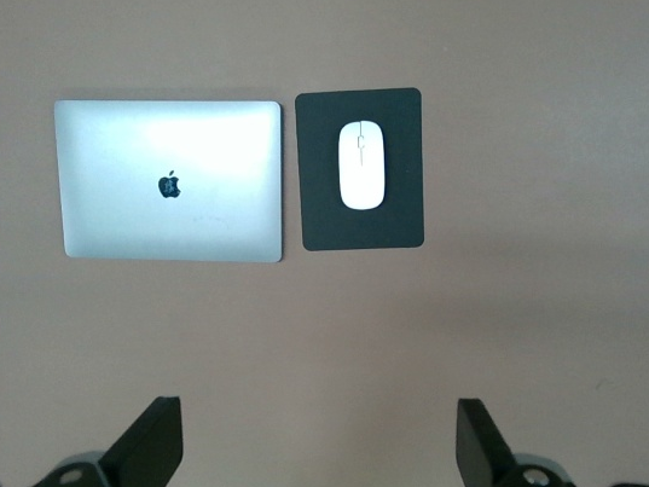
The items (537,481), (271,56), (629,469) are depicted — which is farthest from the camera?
(629,469)

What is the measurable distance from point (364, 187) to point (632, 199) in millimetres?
357

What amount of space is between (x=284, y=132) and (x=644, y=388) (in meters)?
0.615

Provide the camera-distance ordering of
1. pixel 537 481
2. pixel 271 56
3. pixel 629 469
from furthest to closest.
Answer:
pixel 629 469, pixel 271 56, pixel 537 481

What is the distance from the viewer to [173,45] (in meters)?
0.618

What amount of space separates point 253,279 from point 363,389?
22.2cm

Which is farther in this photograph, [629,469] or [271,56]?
[629,469]

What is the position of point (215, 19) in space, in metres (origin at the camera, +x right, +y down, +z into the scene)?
(-0.139, -0.288, 0.609)

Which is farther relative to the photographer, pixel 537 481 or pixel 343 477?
pixel 343 477

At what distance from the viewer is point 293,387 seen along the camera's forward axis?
675 millimetres

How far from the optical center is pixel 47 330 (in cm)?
69.2

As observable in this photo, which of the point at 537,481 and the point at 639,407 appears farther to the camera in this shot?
the point at 639,407

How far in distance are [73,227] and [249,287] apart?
0.258 meters

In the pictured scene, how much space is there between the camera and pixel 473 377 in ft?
2.138

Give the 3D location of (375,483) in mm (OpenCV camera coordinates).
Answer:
(76, 357, 687)

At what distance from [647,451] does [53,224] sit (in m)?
0.903

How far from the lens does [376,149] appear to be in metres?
0.606

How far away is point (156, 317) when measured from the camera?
67.6cm

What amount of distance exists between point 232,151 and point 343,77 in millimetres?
174

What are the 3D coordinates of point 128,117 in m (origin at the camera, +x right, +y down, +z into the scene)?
(-0.258, -0.166, 0.630)

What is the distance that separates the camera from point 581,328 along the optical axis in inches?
24.75

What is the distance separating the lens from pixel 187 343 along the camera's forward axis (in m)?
0.678

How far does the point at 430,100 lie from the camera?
60.1 cm
